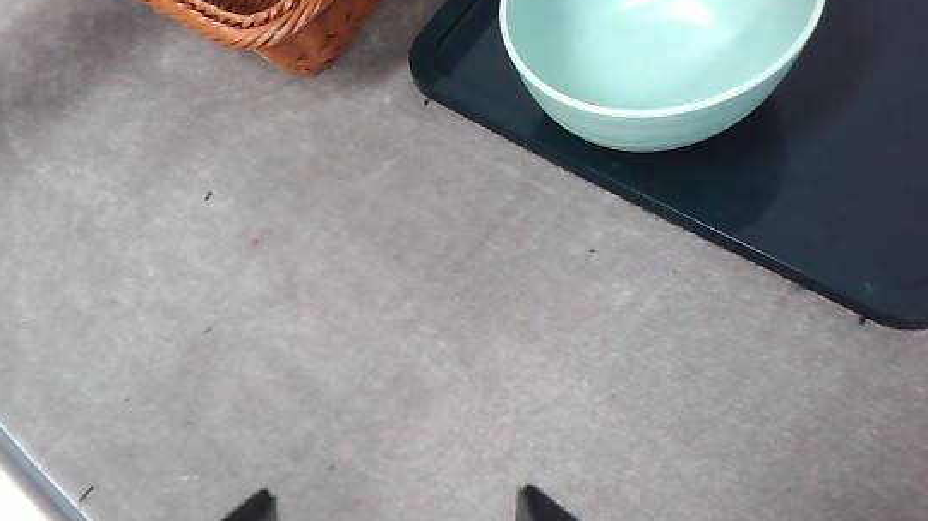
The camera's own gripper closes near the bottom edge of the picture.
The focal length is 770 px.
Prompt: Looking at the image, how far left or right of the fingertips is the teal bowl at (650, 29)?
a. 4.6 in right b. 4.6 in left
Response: a

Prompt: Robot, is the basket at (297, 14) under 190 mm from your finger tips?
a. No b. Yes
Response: a

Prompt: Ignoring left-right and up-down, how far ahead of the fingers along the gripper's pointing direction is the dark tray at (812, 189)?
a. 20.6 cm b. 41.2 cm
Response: a

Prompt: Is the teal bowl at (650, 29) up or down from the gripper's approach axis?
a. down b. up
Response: b

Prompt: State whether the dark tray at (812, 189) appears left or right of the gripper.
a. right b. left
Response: a

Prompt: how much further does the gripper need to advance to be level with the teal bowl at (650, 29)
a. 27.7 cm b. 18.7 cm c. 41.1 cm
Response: a

